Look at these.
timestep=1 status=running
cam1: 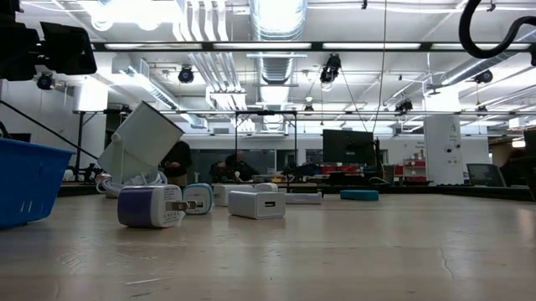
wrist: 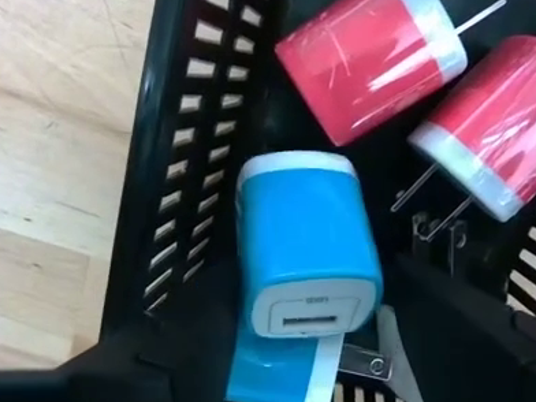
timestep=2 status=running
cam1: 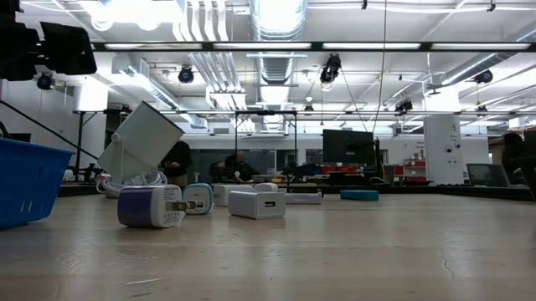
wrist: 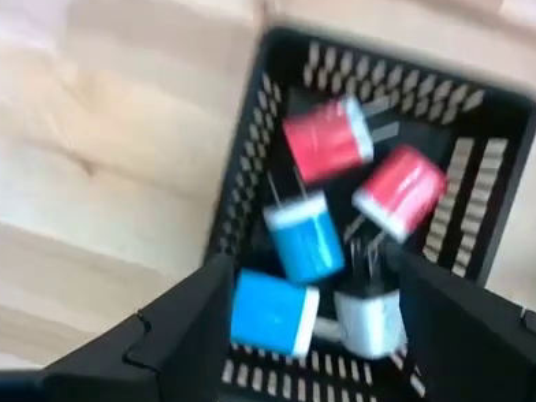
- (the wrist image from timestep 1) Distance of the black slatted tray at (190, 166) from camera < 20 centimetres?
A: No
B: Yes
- B
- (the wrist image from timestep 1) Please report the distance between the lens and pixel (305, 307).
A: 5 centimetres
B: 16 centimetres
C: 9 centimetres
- C
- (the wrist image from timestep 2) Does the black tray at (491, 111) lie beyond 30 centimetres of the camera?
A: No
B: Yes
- A
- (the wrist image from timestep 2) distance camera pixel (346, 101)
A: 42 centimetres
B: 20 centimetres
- B
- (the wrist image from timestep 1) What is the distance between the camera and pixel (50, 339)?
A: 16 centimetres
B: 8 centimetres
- A
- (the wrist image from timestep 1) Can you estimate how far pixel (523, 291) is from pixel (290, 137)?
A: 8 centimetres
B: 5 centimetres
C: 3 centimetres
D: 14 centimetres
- A
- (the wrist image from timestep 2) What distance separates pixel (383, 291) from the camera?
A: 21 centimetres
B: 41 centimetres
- A
